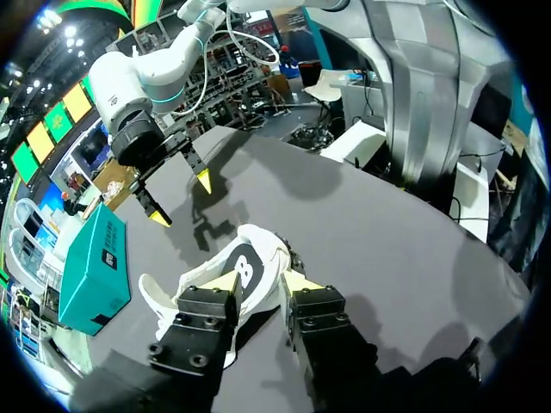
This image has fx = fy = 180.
[request] Tell me how far into the scene the spot at <297, 234> sits, measured from the camera.
a. 15.6 centimeters b. 31.6 centimeters
[reply] b. 31.6 centimeters
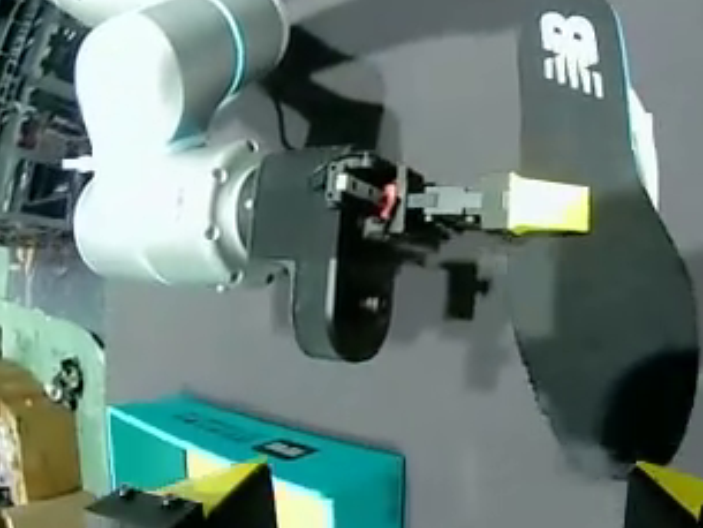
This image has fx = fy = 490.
[request] Tell me how far into the scene the spot at <139, 464> sits, measured from the camera.
a. 85.8 centimeters b. 123.1 centimeters c. 41.7 centimeters d. 59.8 centimeters
[reply] d. 59.8 centimeters
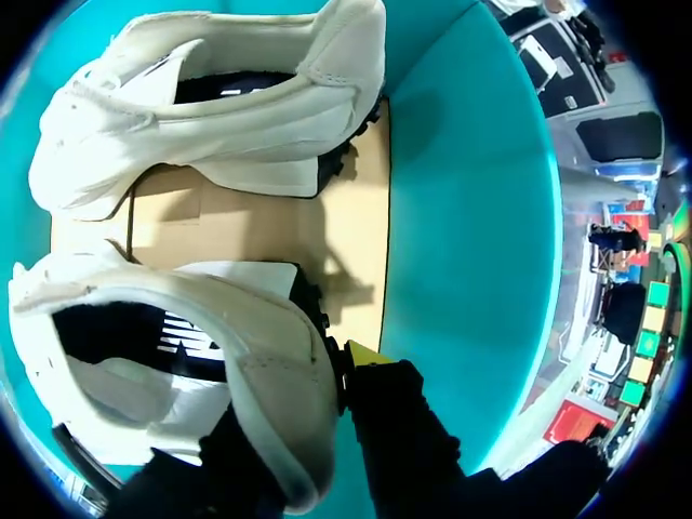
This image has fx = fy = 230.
[request] Tell me how far into the scene the spot at <435, 140> sits, measured from the camera.
a. 11.8 centimeters b. 33.0 centimeters c. 7.1 centimeters d. 19.7 centimeters
[reply] a. 11.8 centimeters
